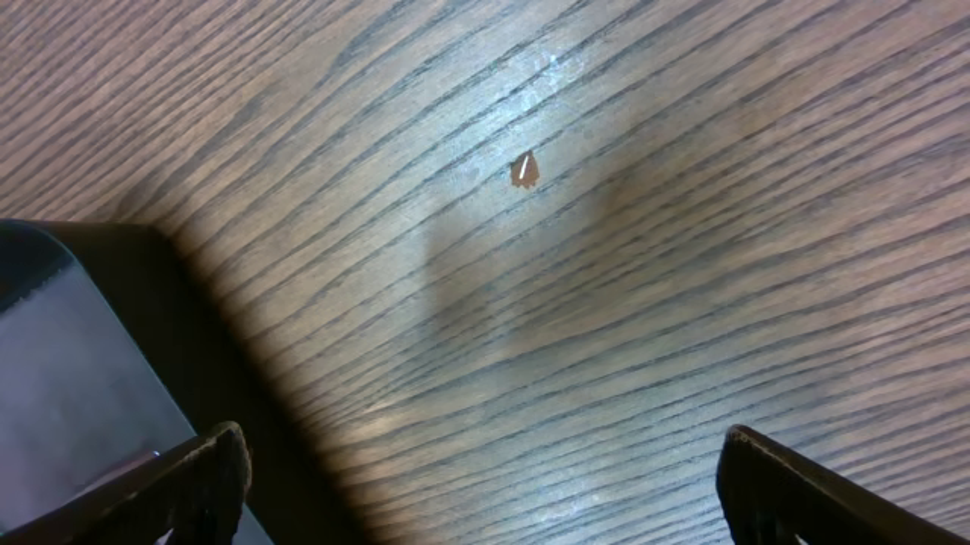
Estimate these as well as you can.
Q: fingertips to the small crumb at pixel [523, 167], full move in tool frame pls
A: Right: 1.3 cm, up: 3.6 cm and forward: 8.5 cm
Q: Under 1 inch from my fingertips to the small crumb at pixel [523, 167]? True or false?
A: False
